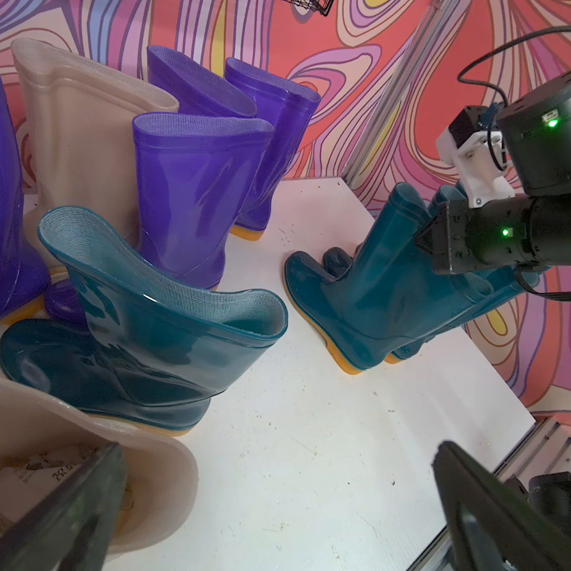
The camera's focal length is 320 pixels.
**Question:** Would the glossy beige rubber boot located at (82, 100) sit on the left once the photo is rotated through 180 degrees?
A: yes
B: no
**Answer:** B

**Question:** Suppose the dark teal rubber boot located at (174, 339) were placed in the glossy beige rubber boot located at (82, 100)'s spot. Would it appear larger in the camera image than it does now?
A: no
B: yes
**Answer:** A

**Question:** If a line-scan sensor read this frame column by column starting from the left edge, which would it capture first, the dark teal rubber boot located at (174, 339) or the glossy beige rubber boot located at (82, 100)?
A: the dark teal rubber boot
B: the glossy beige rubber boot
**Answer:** B

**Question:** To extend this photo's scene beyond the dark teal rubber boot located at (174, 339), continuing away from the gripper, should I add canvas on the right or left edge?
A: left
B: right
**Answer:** A

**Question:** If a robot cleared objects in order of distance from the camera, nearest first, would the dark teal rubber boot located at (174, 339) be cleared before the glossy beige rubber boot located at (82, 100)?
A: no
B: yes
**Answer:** B

